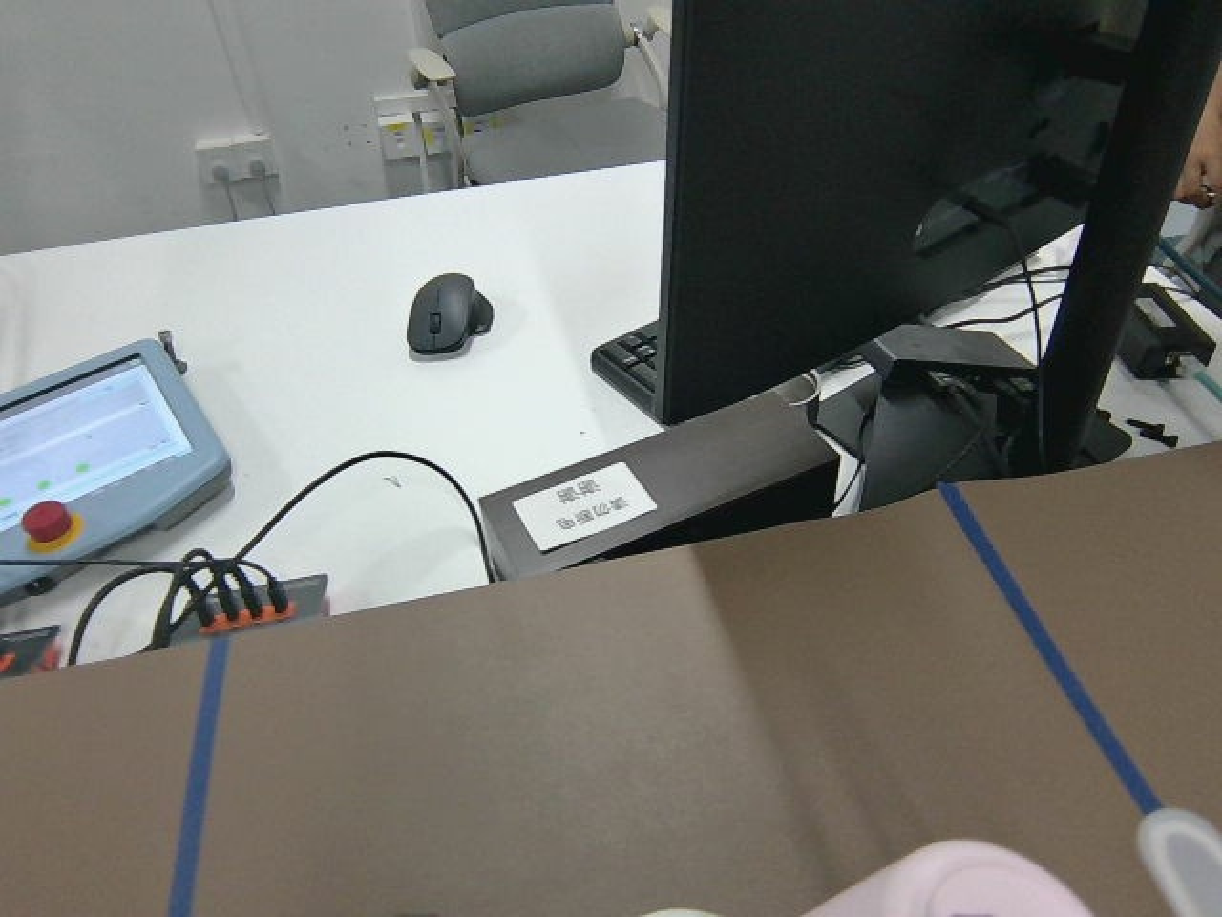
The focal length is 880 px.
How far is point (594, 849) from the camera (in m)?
0.363
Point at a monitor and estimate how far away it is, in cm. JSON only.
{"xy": [871, 153], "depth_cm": 44.6}
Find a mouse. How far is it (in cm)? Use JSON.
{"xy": [451, 310], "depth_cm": 79.7}
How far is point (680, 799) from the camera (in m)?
0.377
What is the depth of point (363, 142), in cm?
218.5
